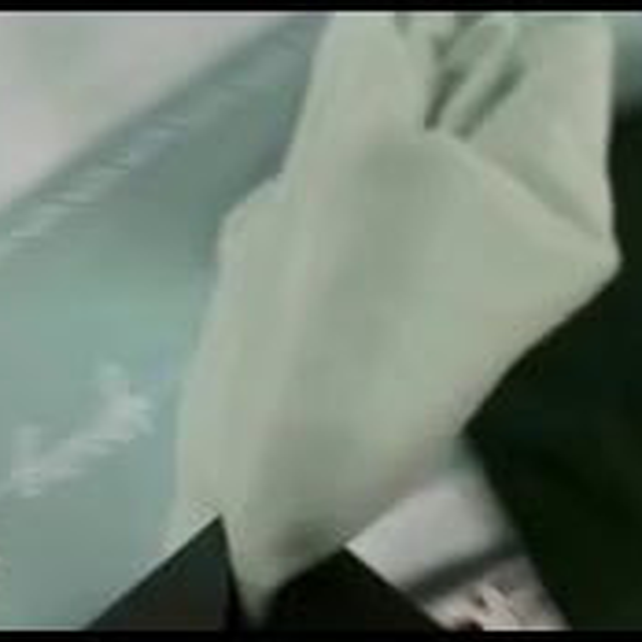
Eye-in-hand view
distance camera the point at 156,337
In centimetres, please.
Depth: 48.4 centimetres.
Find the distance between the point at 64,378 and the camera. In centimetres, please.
Maybe 49.2 centimetres.
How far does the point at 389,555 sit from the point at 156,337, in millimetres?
Roughly 181 millimetres.
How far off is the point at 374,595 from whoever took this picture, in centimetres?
14.7 centimetres, roughly.
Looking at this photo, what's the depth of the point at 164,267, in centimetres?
The depth is 47.8 centimetres.
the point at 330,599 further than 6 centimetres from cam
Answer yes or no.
Yes
